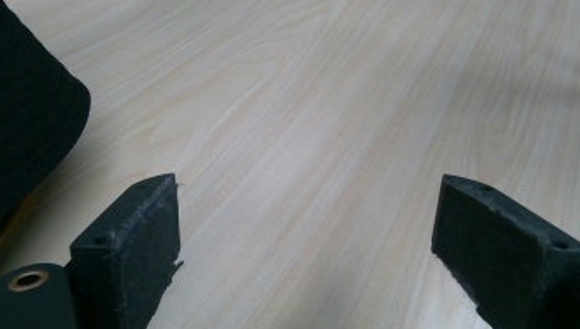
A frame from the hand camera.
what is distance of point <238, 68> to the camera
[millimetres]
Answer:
274 millimetres
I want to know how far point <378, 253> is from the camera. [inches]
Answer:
7.1 inches
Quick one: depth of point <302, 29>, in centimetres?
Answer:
31.7 centimetres
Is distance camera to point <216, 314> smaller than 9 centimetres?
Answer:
no
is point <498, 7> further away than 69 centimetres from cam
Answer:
no
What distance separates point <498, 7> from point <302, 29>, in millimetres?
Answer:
204 millimetres
